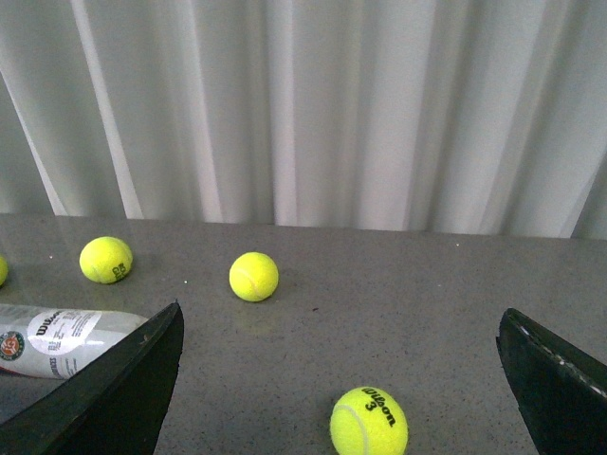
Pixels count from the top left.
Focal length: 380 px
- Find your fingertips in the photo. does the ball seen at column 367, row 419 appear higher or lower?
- Lower
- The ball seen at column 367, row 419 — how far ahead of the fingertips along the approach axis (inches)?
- Approximately 4.5 in
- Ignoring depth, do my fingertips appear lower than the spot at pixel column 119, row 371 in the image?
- No
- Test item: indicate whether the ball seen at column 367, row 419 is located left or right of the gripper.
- Right
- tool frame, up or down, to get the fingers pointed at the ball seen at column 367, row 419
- Down
